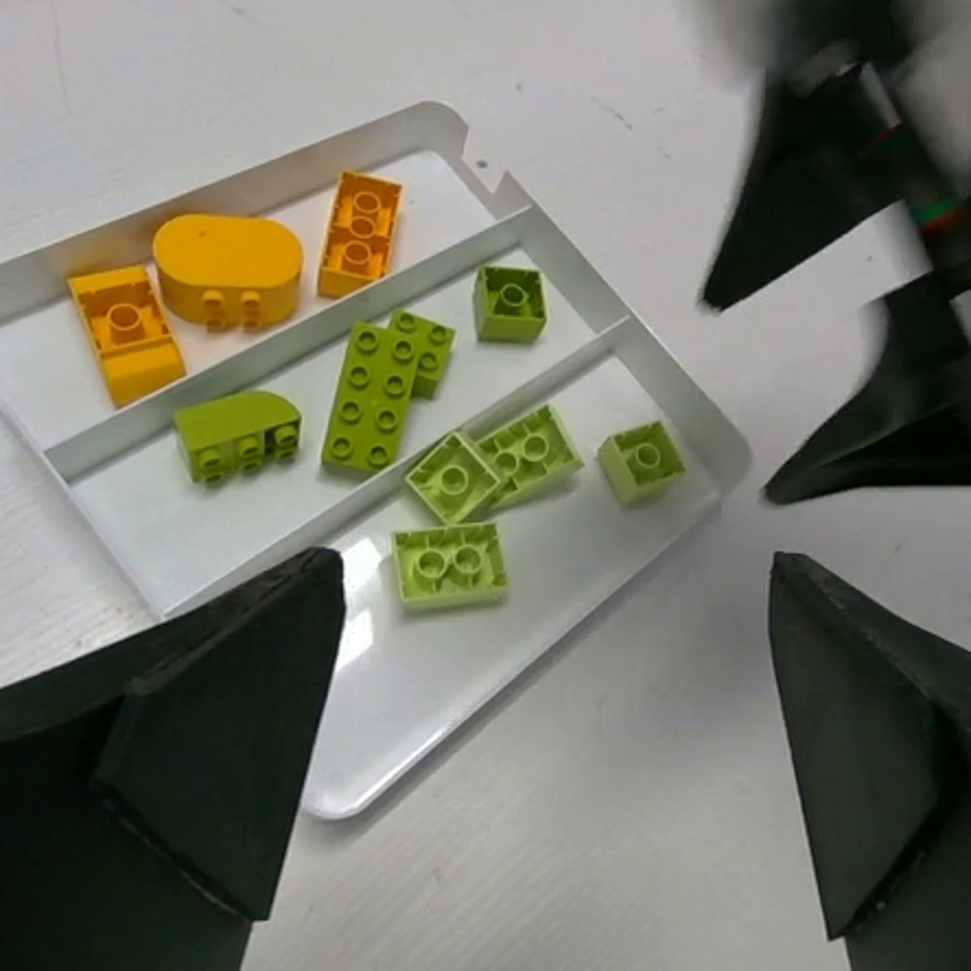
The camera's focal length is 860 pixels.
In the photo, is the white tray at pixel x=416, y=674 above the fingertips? Nope.
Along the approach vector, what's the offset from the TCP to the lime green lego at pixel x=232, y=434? Something like 15.4 cm.
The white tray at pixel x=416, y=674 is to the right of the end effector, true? Nope.
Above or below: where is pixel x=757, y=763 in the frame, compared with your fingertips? Pixel x=757, y=763 appears below the fingertips in the frame.
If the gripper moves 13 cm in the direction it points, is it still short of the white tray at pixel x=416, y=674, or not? Nope.
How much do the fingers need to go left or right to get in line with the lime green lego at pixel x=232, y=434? Roughly 14.1 cm left.
